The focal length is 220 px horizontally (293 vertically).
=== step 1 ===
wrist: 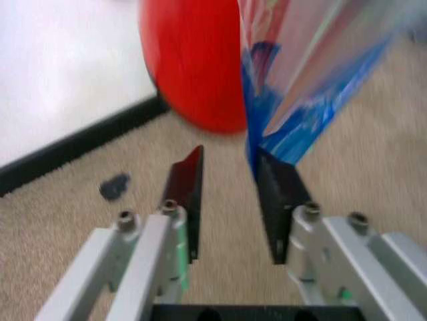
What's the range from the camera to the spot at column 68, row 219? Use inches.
16.6 in
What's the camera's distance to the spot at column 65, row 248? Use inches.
15.4 in
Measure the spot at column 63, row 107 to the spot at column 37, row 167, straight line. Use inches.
4.7 in
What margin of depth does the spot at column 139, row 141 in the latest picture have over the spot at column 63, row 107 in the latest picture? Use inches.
3.5 in
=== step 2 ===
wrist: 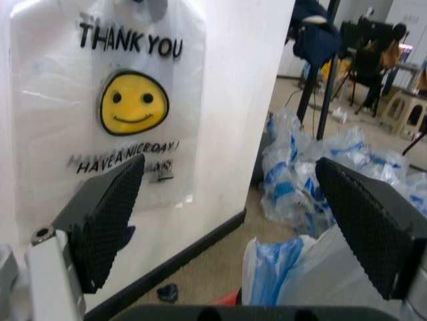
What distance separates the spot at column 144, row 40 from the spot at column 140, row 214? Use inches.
11.1 in
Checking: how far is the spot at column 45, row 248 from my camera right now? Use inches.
2.7 in
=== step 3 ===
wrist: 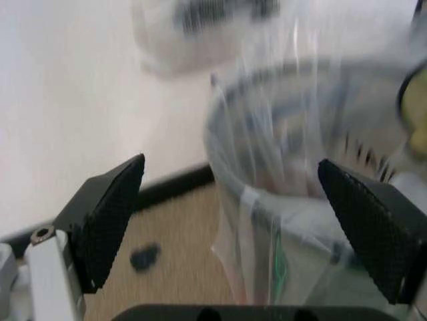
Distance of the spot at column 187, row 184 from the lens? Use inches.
20.9 in
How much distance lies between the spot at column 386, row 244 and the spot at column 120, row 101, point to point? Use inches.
16.5 in
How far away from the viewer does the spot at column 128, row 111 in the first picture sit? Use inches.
19.4 in
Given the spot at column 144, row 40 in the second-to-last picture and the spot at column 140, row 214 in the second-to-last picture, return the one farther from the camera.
the spot at column 140, row 214 in the second-to-last picture
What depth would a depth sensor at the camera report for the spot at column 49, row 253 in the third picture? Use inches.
2.6 in
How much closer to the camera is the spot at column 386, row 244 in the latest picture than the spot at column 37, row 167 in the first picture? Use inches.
14.6 in
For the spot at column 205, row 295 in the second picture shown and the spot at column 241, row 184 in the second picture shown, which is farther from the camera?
the spot at column 241, row 184 in the second picture shown
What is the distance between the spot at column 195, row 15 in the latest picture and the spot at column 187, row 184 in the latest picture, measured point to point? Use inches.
11.1 in
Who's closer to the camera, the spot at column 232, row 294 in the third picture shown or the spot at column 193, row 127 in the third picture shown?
the spot at column 232, row 294 in the third picture shown
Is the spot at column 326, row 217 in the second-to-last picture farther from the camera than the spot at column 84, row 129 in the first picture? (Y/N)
Y
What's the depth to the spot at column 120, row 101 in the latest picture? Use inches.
16.0 in
